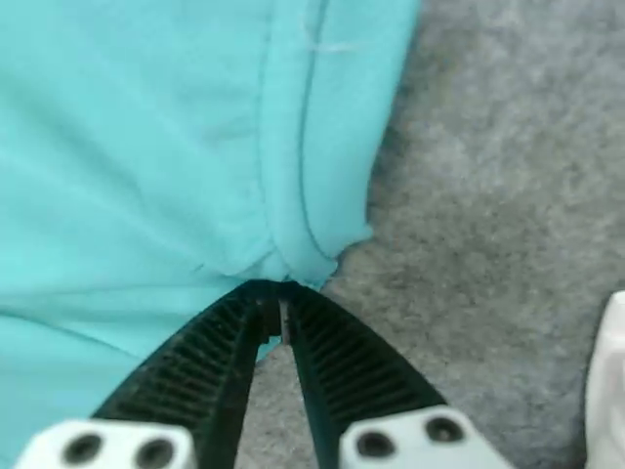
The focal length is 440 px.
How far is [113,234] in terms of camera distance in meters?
0.111

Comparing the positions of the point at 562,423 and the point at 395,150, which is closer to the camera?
the point at 395,150

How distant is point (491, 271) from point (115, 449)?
0.300ft

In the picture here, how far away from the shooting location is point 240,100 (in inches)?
3.84

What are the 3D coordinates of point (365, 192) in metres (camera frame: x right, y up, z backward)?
(0.014, 0.008, -0.104)

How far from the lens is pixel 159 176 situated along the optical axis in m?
0.105

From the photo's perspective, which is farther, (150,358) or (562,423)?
(562,423)

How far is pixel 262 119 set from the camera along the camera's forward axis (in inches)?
3.86

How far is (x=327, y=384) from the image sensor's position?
89 mm

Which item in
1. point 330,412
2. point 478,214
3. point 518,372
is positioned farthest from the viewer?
point 518,372

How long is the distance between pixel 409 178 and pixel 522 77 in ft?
0.101

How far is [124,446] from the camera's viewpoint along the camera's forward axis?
0.232 feet

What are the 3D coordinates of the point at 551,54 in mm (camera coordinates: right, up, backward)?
(50, 36, -91)

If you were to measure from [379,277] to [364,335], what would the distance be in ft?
0.062

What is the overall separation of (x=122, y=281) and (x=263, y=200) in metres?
0.043

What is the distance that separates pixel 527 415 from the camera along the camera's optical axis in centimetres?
13.5

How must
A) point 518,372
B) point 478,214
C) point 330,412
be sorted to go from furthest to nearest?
point 518,372 → point 478,214 → point 330,412

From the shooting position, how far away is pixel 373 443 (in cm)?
7.5

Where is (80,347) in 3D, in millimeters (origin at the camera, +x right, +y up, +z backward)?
(-64, -33, -125)

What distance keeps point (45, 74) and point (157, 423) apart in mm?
75

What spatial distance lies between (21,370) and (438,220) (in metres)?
0.123

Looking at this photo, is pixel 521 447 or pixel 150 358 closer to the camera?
pixel 150 358

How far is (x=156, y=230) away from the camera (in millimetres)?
110
